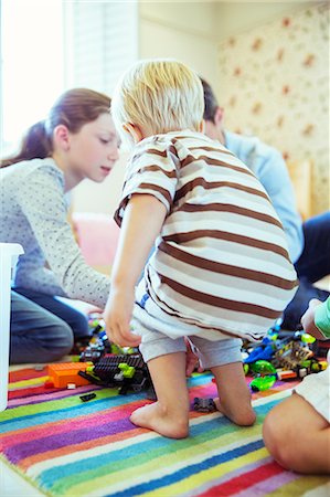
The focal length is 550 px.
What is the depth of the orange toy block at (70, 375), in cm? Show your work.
Opposite edges: (46, 367), (89, 366)
Actual size ~ 8.8 cm
Size in pixels = sqrt((89 - 46)**2 + (367 - 366)**2) = 43 px
Depth = focal length * actual size / size in pixels = 550 * 8.8 / 43 = 112.6 cm
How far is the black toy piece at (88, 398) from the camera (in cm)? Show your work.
Opposite edges: (80, 399), (96, 394)
Actual size ~ 3.1 cm
Size in pixels = sqrt((96 - 80)**2 + (399 - 394)**2) = 17 px
Depth = focal length * actual size / size in pixels = 550 * 3.1 / 17 = 100.3 cm
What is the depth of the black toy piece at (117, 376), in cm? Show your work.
Opposite edges: (78, 373), (151, 381)
Actual size ~ 14.9 cm
Size in pixels = sqrt((151 - 78)**2 + (381 - 373)**2) = 73 px
Depth = focal length * actual size / size in pixels = 550 * 14.9 / 73 = 112.3 cm
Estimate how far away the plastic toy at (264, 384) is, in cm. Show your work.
Opposite edges: (250, 385), (276, 379)
Actual size ~ 5.5 cm
Size in pixels = sqrt((276 - 250)**2 + (385 - 379)**2) = 27 px
Depth = focal length * actual size / size in pixels = 550 * 5.5 / 27 = 112.0 cm
